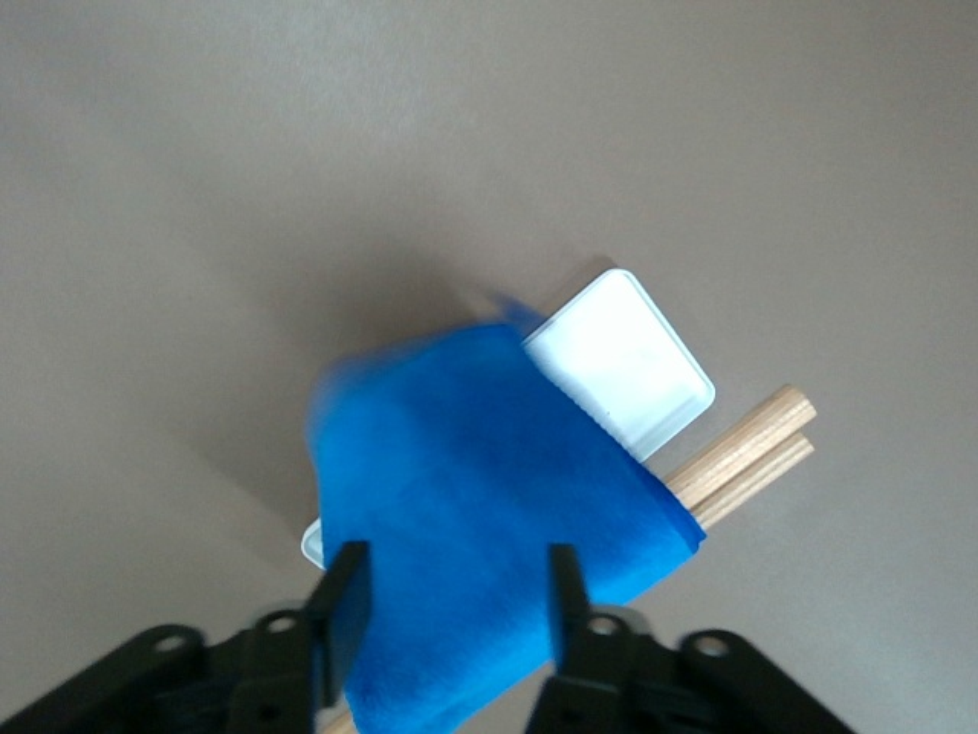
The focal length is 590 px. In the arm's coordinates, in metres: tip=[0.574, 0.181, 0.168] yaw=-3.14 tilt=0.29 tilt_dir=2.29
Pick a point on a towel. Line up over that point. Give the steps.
Towel: at (456, 459)
Going straight down, the gripper lands at: (448, 560)
Gap right in the picture ≈ 0.008 m
Gap up in the picture ≈ 0.017 m
Picture right, in the arm's axes = (cos(yaw), sin(yaw)) = (cos(-3.14), sin(-3.14)) = (-1.000, -0.002)
Picture up, in the arm's axes = (-sin(yaw), cos(yaw)) = (0.002, -1.000)
Move = gap right · picture right + gap up · picture up = 0.008 · (-1.000, -0.002) + 0.017 · (0.002, -1.000) = (-0.008, -0.017) m
New position = tip + move = (0.574, 0.181) + (-0.008, -0.017) = (0.566, 0.164) m
Distance to move = √((-0.008)² + (-0.017)²) = 0.019 m
Lined up before the move (within 0.02 m)? 0.019 < 0.02, so yes
